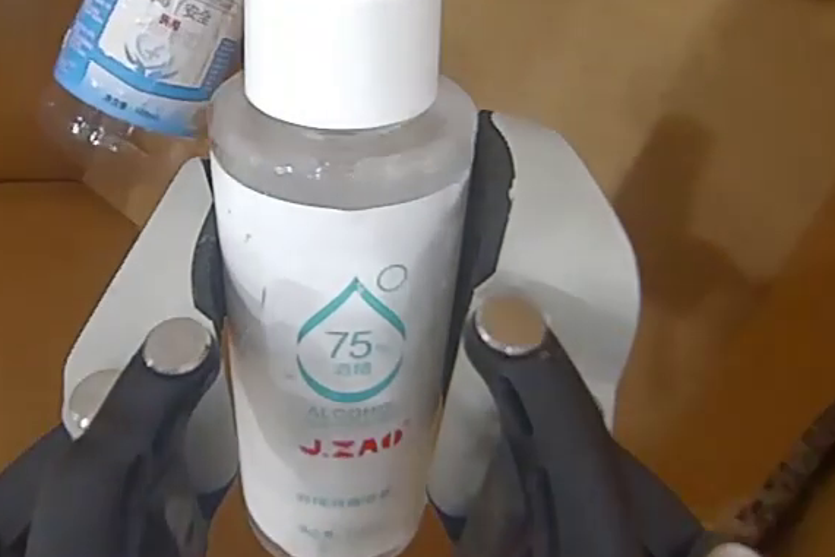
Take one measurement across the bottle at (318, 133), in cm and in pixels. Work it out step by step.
Physical size: about 3.9 cm
Opposite edges: (210, 122), (471, 150)
Apparent size = sqrt((471 - 210)^2 + (150 - 122)^2) = 262 px
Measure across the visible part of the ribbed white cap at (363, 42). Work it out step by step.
Physical size: about 2.8 cm
Opposite edges: (245, 41), (439, 44)
Apparent size = sqrt((439 - 245)^2 + (44 - 41)^2) = 194 px
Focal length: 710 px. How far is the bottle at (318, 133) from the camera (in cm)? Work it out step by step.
Depth = focal length * physical size / apparent size = 710 * 3.9 / 262 = 10.6 cm
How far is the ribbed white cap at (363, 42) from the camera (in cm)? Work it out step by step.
Depth = focal length * physical size / apparent size = 710 * 2.8 / 194 = 10.2 cm
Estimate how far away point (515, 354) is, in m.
0.083
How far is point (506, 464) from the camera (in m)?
0.078
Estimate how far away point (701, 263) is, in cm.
23.8
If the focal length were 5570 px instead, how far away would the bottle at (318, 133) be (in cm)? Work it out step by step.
Depth = focal length * physical size / apparent size = 5570 * 3.9 / 262 = 82.9 cm
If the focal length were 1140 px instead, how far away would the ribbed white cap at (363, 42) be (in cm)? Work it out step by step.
Depth = focal length * physical size / apparent size = 1140 * 2.8 / 194 = 16.5 cm
